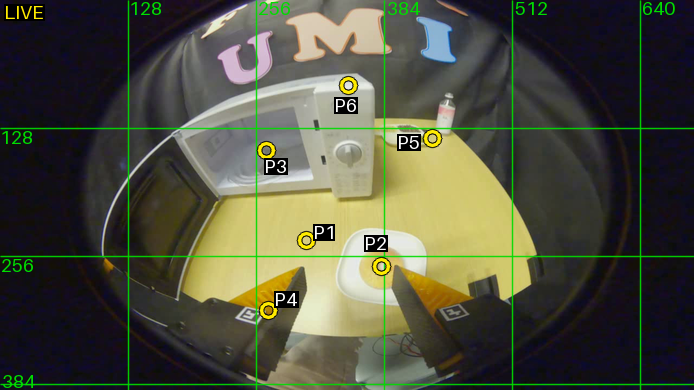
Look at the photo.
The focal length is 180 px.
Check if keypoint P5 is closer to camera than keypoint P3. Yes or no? no
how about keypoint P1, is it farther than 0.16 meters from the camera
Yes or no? yes
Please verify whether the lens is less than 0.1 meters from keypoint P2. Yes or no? no
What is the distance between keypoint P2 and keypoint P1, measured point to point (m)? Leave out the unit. 0.149
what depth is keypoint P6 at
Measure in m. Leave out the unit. 0.189
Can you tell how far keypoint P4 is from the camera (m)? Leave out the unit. 0.074
